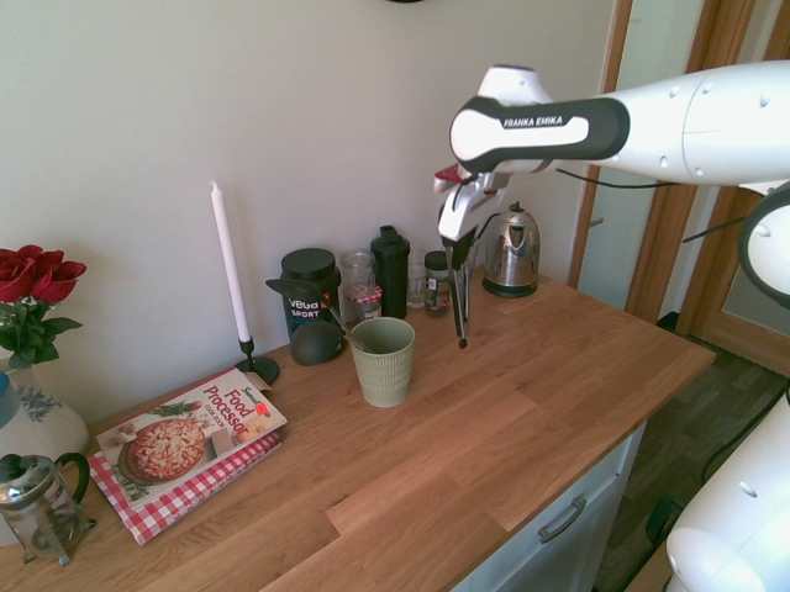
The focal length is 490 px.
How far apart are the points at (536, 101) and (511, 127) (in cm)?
12.8
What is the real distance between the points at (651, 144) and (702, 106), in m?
0.056
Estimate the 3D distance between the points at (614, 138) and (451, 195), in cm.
29.7
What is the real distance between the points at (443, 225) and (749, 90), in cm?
43.2
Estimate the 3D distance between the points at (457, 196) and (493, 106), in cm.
15.9
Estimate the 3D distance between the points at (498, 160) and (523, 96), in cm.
14.4
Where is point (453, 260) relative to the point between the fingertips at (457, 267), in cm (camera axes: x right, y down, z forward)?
-0.9, -1.1, -1.3
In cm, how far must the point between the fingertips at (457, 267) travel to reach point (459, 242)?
6.1
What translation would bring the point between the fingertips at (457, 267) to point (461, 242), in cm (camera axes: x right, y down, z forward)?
0.1, -4.1, -4.6
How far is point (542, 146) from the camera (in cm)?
55.5
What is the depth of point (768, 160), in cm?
41.0
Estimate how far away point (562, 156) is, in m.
0.541
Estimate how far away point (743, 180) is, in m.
0.443
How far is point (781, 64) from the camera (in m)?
0.407
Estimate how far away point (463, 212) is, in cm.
75.4
